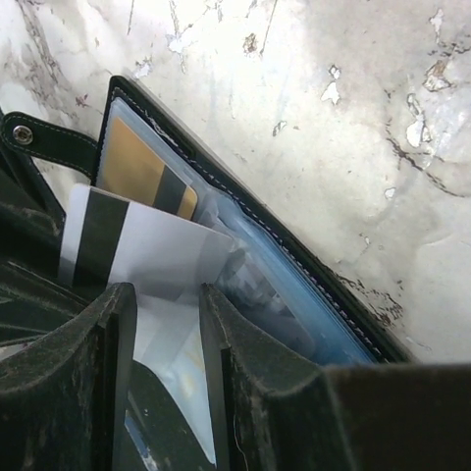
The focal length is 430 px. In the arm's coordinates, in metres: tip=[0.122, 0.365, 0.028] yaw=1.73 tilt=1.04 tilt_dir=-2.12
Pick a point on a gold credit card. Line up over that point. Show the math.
Gold credit card: at (136, 177)
Spot straight below the gripper: (166, 291)
Gap right in the picture ≈ -0.038 m
Gap up in the picture ≈ 0.035 m
Picture right, in the arm's axes = (cos(yaw), sin(yaw)) = (cos(1.73), sin(1.73)) = (-0.159, 0.987)
Picture up, in the arm's axes = (-sin(yaw), cos(yaw)) = (-0.987, -0.159)
Move = gap right × picture right + gap up × picture up = -0.038 × (-0.159, 0.987) + 0.035 × (-0.987, -0.159) = (-0.029, -0.043) m
New position = tip + move = (0.122, 0.365) + (-0.029, -0.043) = (0.093, 0.322) m
Distance to move = √((-0.029)² + (-0.043)²) = 0.052 m
Lined up before the move (within 0.02 m)? 0.052 ≥ 0.02, so no
